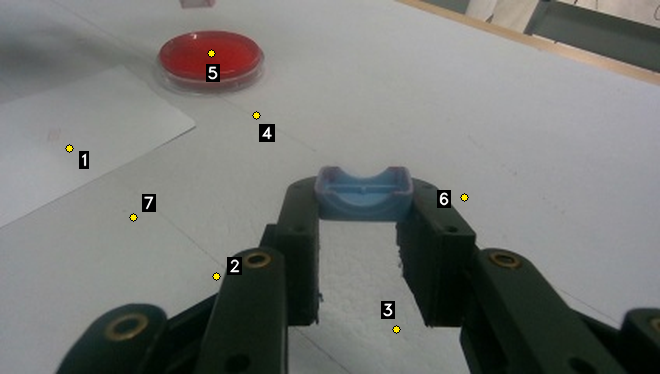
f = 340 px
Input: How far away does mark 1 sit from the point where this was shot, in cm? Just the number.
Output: 19.7
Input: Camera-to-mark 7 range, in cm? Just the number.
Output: 16.7
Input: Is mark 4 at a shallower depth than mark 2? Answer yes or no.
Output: No
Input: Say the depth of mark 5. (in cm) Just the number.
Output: 26.3
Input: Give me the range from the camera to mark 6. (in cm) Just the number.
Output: 19.9
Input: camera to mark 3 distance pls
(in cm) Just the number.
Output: 14.1
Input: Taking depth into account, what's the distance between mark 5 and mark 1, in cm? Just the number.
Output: 12.1
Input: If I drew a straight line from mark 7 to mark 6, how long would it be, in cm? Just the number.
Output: 18.0
